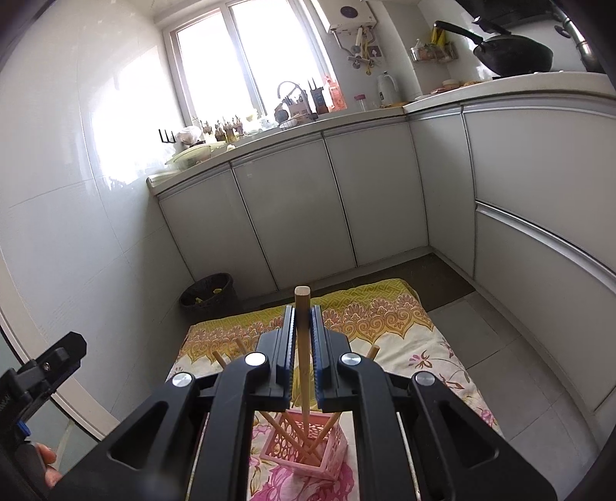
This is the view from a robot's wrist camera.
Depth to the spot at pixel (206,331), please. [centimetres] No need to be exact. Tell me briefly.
From the lens, the spot at pixel (206,331) is about 60 centimetres away.
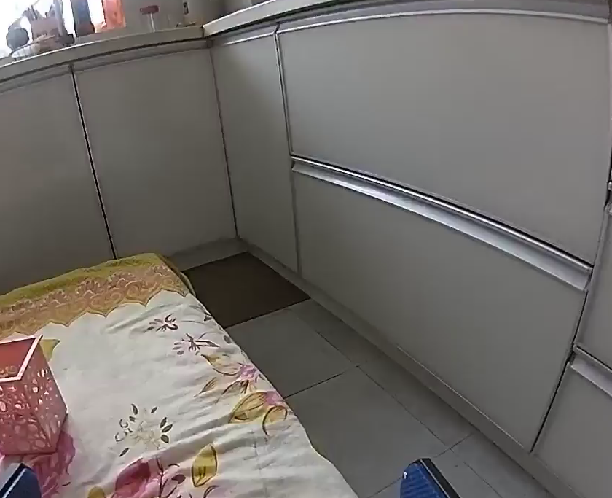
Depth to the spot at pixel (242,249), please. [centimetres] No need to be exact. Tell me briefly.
From the lens, the spot at pixel (242,249) is about 152 centimetres away.
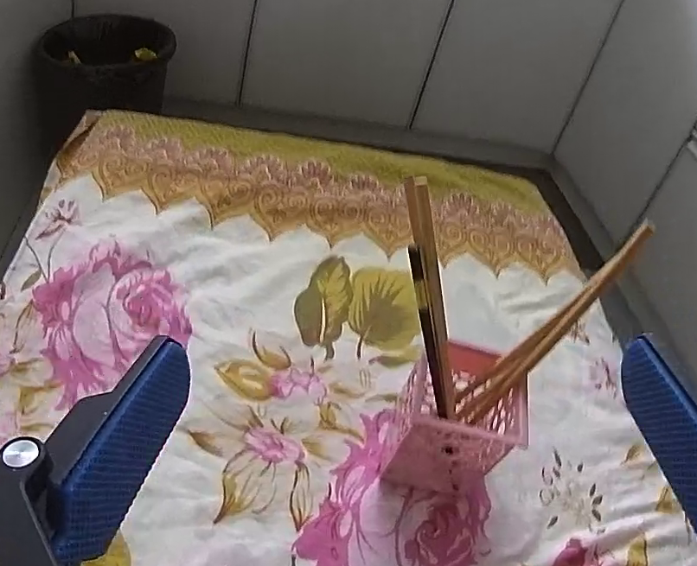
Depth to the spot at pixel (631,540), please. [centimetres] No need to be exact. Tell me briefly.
From the lens, the spot at pixel (631,540) is about 37 centimetres away.
